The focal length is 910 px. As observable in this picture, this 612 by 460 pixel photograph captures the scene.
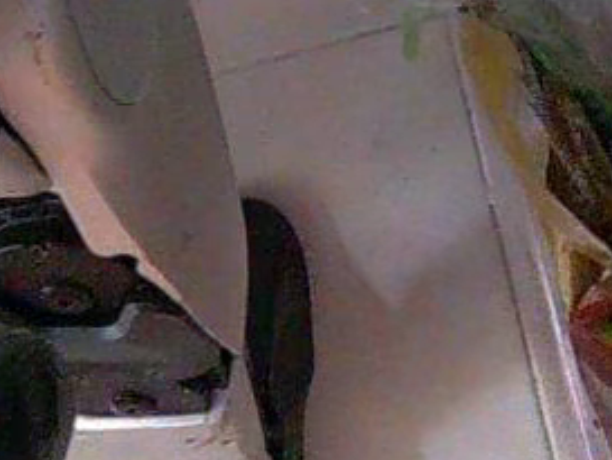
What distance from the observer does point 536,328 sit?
1.755 feet

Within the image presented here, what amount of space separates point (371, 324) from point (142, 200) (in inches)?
14.85

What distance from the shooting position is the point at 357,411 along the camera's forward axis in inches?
21.64

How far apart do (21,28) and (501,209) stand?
427 mm

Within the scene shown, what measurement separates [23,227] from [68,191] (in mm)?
50

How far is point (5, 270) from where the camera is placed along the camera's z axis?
0.23 metres

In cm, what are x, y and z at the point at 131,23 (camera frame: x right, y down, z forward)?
(-3.5, -4.1, 18.3)

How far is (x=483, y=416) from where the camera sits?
1.779 feet

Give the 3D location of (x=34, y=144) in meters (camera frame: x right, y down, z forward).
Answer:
(-0.049, -0.015, 0.165)

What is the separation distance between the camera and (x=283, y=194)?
1.857 ft

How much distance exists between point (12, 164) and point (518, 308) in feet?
1.36

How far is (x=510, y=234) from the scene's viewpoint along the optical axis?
54.0cm

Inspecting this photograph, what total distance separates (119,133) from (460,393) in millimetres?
409

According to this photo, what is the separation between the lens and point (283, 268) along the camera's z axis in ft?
1.71

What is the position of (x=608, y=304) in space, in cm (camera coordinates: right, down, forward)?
(9.8, 2.4, 29.0)

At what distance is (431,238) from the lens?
0.56m

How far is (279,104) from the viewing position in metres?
0.56
